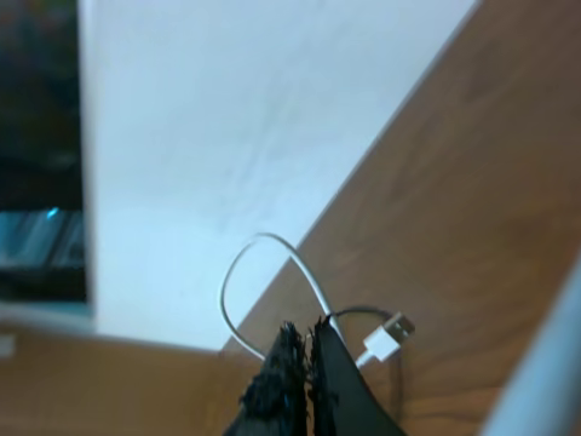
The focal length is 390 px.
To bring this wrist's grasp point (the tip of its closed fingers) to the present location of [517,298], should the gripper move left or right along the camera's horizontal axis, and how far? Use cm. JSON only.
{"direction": "right", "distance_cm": 15.0}

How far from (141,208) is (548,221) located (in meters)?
0.580

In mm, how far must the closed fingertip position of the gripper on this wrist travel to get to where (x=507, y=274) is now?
231

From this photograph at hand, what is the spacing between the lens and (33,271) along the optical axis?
0.959m

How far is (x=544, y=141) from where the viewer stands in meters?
0.267

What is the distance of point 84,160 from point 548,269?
0.591 meters

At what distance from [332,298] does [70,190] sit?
55.2 cm

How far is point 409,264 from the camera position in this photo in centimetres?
38.1

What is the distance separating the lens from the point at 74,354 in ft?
3.357

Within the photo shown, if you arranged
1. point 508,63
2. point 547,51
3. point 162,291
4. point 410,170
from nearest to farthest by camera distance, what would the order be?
point 547,51 → point 508,63 → point 410,170 → point 162,291

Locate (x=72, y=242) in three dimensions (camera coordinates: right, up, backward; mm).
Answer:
(-493, -56, -886)

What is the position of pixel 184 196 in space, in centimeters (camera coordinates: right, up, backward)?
(-16.8, 3.4, -62.6)

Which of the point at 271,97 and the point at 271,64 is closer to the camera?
the point at 271,64

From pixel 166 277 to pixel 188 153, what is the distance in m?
0.375

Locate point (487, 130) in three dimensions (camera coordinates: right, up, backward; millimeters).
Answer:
(163, 73, -322)

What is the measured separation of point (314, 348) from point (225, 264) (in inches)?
28.10

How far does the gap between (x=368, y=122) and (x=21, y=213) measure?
2.437 feet

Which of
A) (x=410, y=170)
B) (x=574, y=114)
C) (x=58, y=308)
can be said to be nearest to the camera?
(x=574, y=114)

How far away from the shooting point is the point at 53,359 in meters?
1.002

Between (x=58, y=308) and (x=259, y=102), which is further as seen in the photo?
(x=58, y=308)

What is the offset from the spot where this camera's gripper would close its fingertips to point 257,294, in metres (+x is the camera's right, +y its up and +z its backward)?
(-0.075, -0.137, -0.786)

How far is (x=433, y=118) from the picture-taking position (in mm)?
401

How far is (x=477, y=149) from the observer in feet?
1.076

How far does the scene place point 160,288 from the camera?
0.870 meters

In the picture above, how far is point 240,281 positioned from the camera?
0.834 meters

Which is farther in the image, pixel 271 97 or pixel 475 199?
pixel 271 97

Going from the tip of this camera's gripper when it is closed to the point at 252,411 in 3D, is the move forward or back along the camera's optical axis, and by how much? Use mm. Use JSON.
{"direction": "back", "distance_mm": 33}
